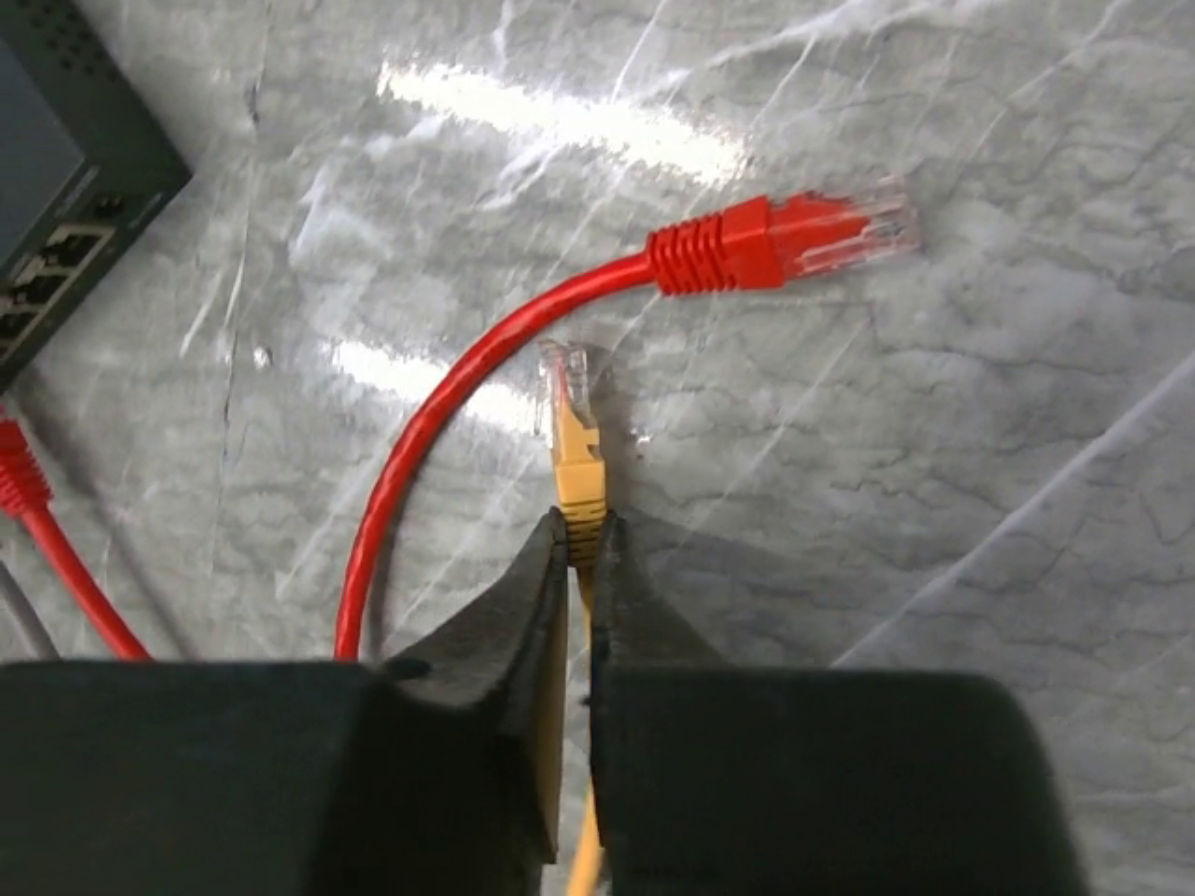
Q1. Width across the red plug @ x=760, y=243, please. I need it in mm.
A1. 12 millimeters wide.

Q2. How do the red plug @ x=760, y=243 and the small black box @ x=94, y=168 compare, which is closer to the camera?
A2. The red plug is closer to the camera.

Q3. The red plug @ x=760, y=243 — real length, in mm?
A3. My estimate is 43 millimeters.

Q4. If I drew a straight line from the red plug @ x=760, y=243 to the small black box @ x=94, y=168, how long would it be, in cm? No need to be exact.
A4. I'd say 13 centimeters.

